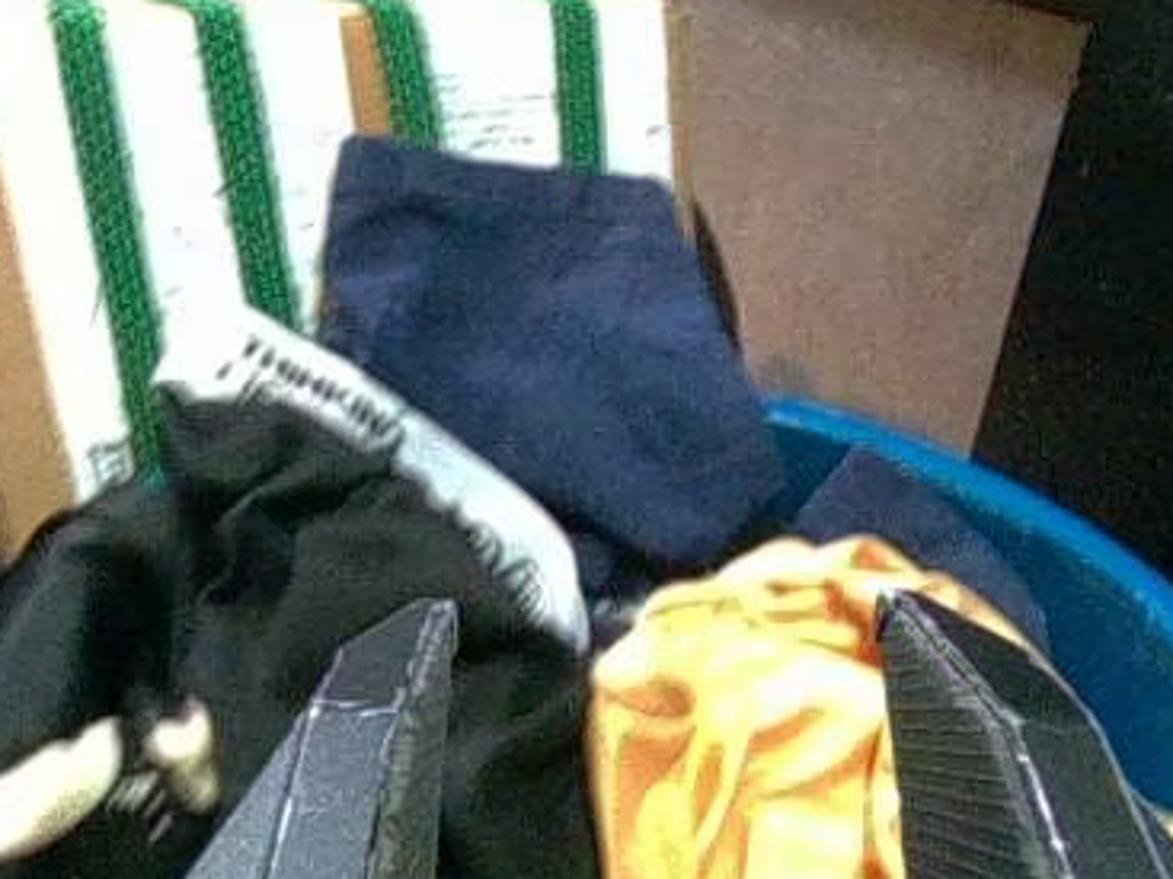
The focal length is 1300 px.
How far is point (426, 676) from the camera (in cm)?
9.7
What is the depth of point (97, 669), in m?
0.284
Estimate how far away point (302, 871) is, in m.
0.076
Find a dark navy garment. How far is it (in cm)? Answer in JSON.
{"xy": [532, 305], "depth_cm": 37.7}
